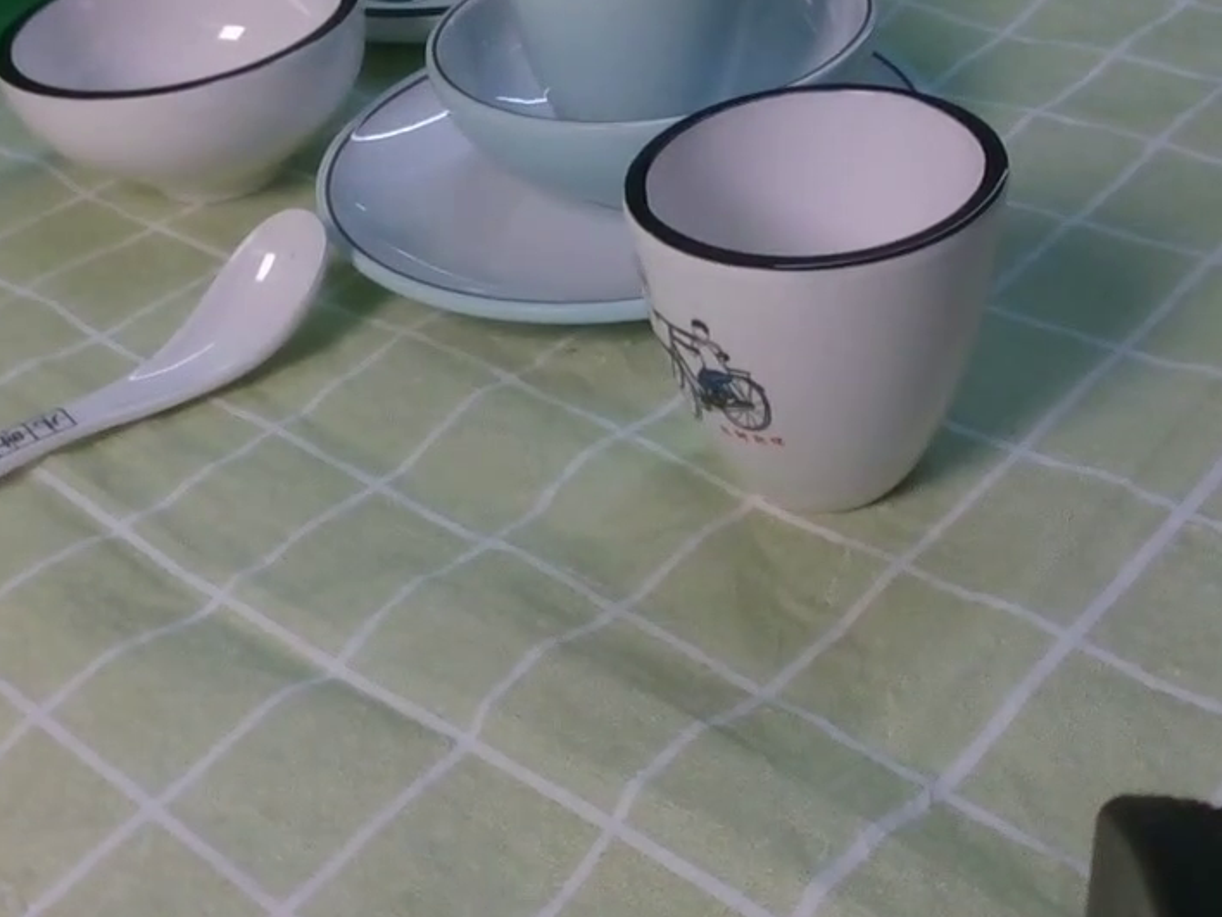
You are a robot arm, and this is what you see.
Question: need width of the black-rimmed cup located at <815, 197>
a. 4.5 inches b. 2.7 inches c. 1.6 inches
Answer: b. 2.7 inches

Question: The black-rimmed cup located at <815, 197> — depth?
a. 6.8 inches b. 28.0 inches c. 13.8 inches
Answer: c. 13.8 inches

